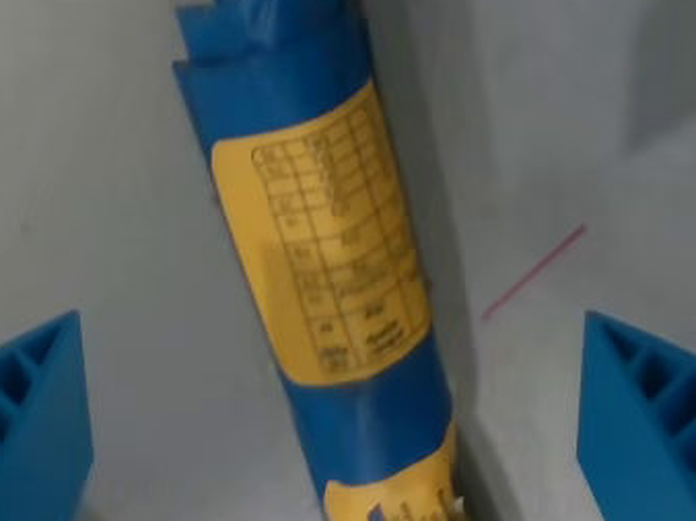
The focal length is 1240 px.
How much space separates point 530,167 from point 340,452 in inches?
2.70

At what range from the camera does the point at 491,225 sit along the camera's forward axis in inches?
10.06

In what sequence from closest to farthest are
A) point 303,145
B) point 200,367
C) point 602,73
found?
point 303,145 < point 602,73 < point 200,367

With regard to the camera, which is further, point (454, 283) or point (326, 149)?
point (454, 283)

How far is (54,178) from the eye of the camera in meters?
0.253

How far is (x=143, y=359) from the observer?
0.871 ft

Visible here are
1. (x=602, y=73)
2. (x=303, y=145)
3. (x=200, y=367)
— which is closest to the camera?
(x=303, y=145)

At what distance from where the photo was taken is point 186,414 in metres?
0.270

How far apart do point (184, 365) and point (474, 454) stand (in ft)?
0.219

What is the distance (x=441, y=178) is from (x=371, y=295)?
3.7cm

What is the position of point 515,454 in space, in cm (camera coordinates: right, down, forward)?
(3.7, 4.3, 27.3)

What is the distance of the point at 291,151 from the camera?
0.217 meters

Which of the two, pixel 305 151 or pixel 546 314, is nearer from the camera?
pixel 305 151

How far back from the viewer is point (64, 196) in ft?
0.832

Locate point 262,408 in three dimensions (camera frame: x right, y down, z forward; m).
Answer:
(-0.019, 0.032, 0.269)

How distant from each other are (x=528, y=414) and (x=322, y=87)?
95 millimetres

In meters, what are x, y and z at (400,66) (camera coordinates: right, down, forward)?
(0.010, -0.038, 0.245)

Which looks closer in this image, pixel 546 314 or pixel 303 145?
pixel 303 145

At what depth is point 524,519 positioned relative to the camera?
0.913 feet

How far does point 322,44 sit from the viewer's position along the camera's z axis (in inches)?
8.35

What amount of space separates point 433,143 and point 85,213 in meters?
0.072

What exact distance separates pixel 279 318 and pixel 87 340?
53mm

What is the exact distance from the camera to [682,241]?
256 mm
